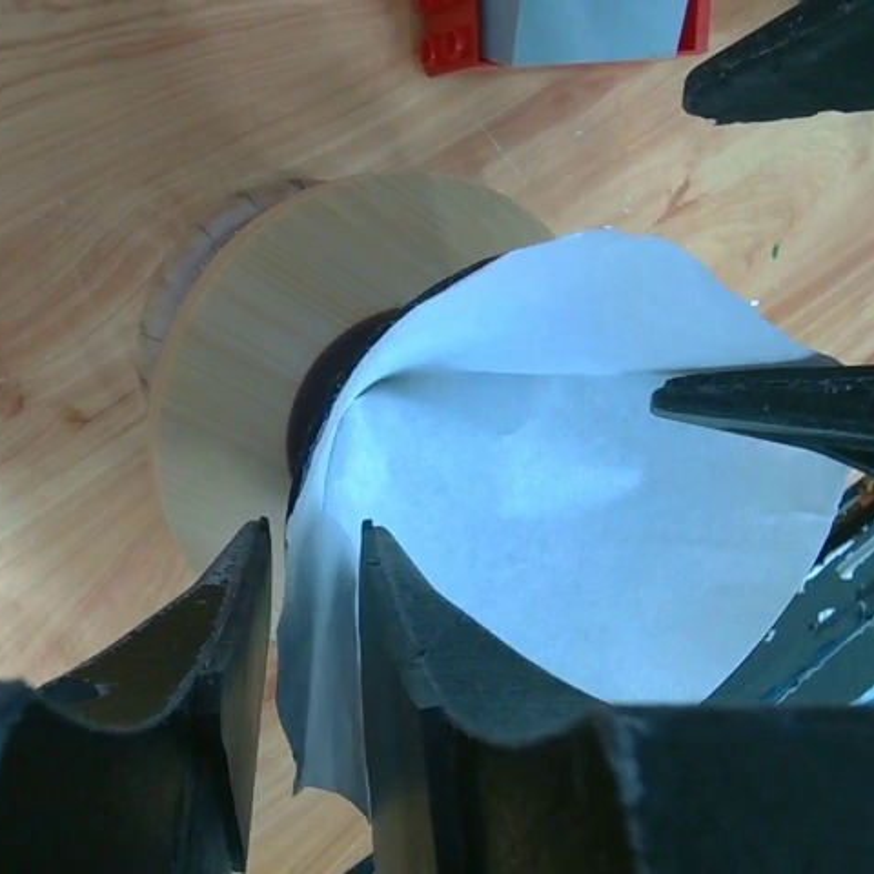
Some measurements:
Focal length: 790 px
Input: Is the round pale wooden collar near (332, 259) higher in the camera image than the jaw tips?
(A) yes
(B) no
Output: A
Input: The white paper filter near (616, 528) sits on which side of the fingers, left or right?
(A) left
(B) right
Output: B
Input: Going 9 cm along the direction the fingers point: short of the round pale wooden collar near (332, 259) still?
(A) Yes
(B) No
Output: B
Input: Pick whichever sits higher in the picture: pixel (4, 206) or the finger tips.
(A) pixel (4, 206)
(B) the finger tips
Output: A
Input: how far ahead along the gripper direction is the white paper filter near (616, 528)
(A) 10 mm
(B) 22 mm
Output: A
